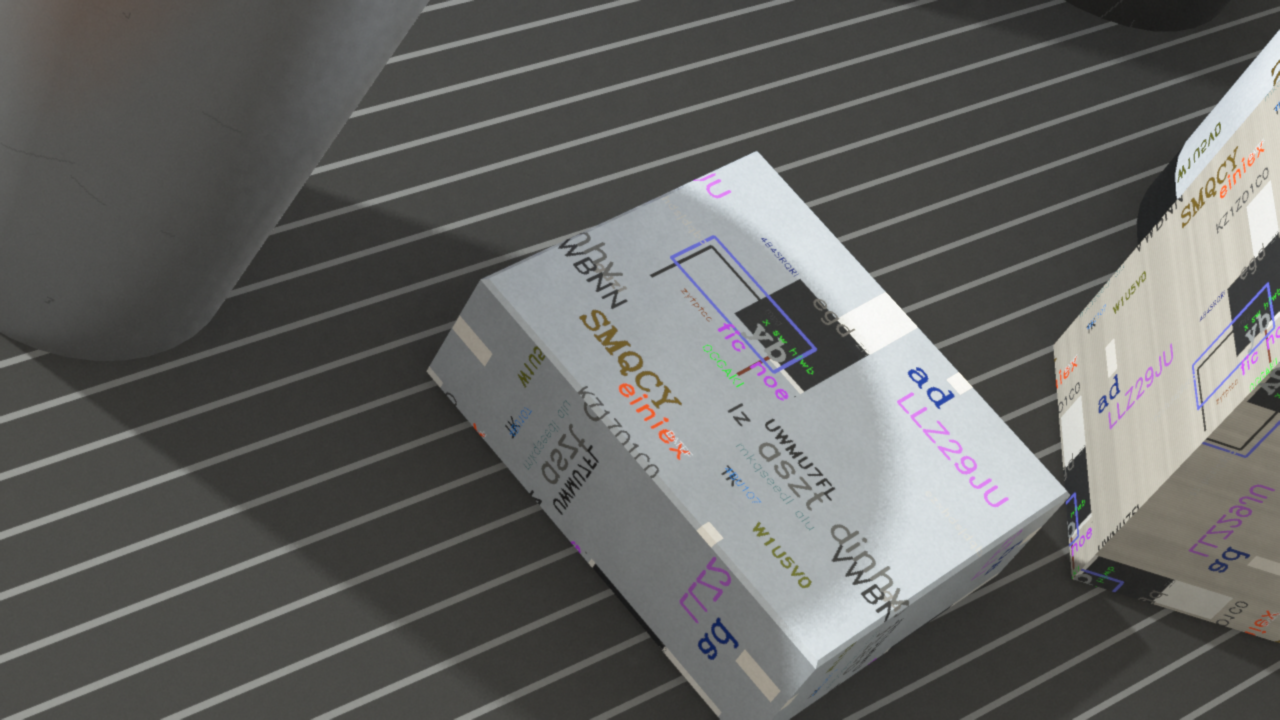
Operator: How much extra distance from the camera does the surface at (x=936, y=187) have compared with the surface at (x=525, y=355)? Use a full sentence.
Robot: Seen from the camera, the surface at (x=936, y=187) lies further off than the surface at (x=525, y=355) by about 10.4 cm.
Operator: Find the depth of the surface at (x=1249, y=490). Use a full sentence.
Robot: The estimated depth of the surface at (x=1249, y=490) from the camera is 46.9 cm.
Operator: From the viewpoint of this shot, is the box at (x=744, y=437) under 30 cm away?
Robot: No
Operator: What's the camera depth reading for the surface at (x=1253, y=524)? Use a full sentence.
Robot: The distance from the camera to the surface at (x=1253, y=524) is 47.6 cm.
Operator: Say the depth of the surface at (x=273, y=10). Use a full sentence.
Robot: From the lens, the surface at (x=273, y=10) is about 36.2 cm away.
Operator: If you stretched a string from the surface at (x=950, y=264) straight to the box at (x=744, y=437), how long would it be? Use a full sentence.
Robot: The surface at (x=950, y=264) and the box at (x=744, y=437) are 10.4 cm apart.
